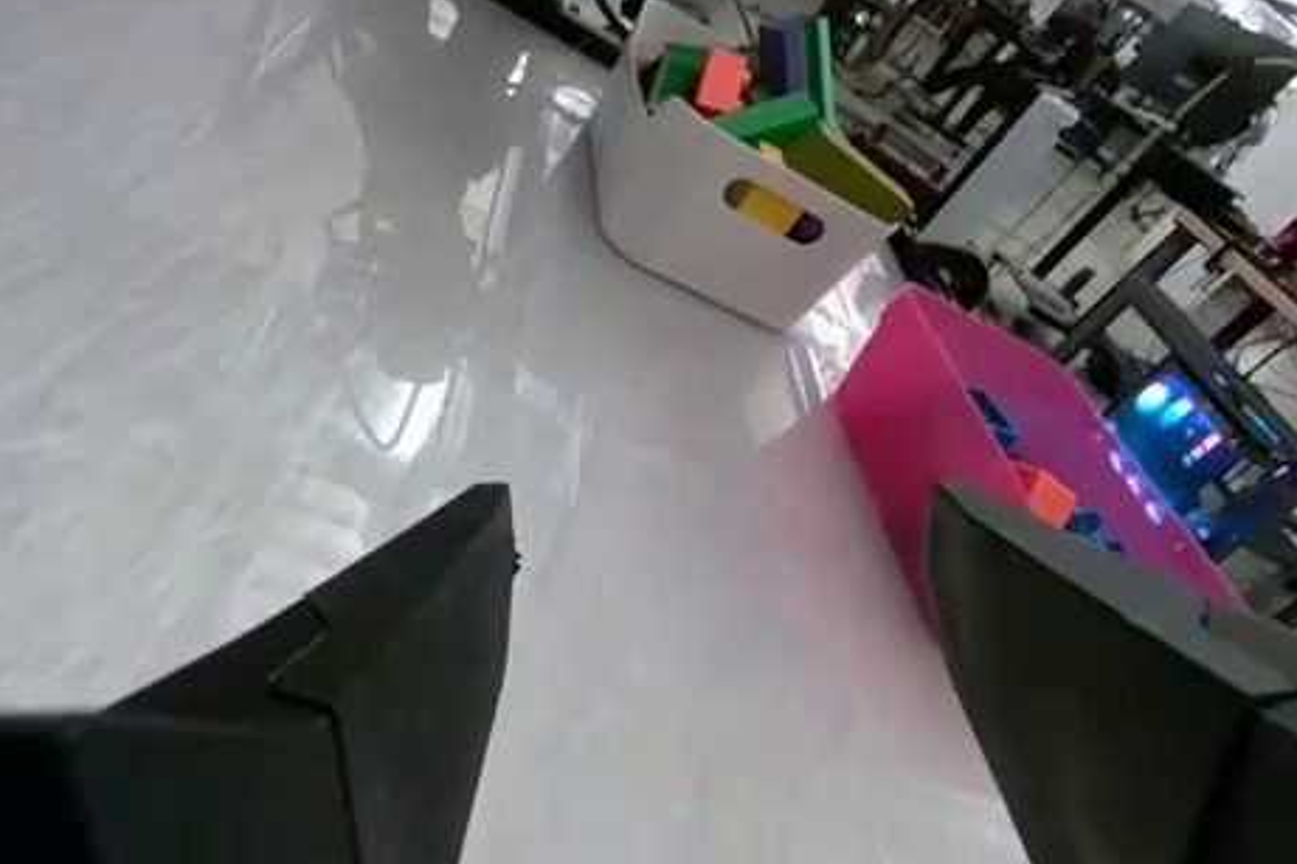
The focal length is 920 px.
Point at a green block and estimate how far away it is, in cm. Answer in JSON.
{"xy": [822, 156], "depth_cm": 46.6}
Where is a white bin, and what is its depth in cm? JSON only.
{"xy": [671, 161], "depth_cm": 43.4}
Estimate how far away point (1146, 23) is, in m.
4.133
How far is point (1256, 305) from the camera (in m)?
3.459
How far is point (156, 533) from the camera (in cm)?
21.6
